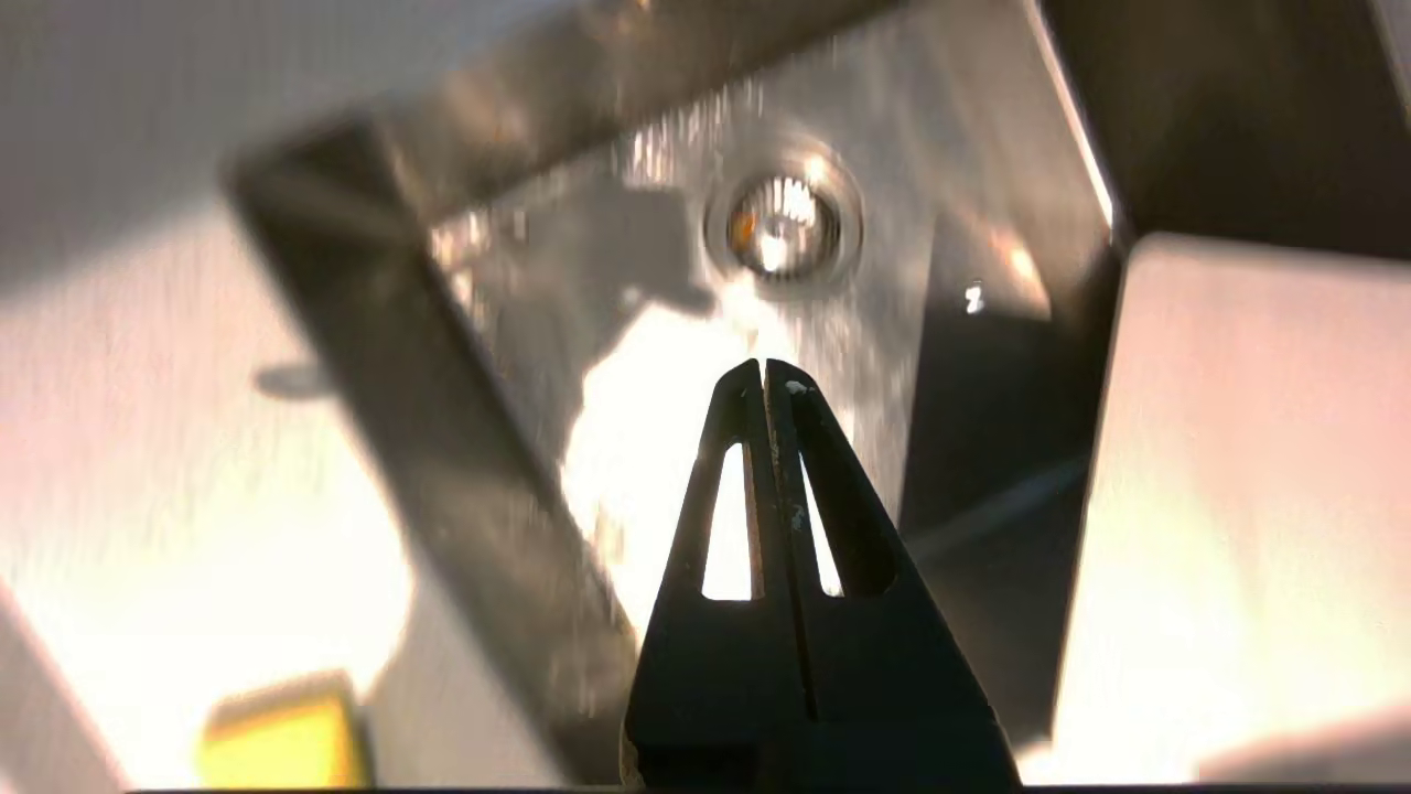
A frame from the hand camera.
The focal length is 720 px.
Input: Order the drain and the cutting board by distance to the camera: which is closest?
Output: cutting board
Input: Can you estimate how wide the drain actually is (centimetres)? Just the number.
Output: 11.3
